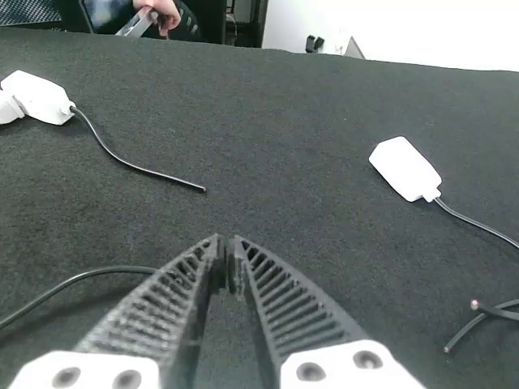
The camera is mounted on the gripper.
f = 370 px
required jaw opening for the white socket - 3.4 cm
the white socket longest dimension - 5.6 cm
